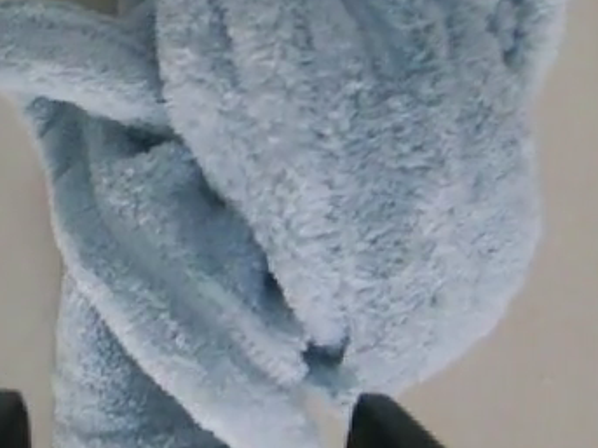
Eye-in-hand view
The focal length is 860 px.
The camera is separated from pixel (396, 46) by 0.198 m.
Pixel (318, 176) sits 0.192 m from the camera.
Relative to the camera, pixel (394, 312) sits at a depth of 0.199 m.
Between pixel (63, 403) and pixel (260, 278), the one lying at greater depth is pixel (63, 403).
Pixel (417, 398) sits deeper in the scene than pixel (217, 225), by 0.121 m.
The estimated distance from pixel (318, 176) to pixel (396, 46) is 0.035 m.
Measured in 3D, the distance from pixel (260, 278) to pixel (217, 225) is 0.016 m.
